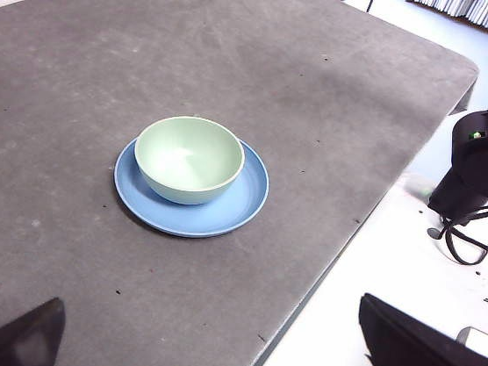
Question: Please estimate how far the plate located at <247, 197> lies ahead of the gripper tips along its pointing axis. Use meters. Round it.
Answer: Around 0.39 m.

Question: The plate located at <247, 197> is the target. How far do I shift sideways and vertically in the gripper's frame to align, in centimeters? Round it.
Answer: Right by 4 cm, down by 10 cm.

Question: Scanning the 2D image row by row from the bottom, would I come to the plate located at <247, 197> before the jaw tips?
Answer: No.

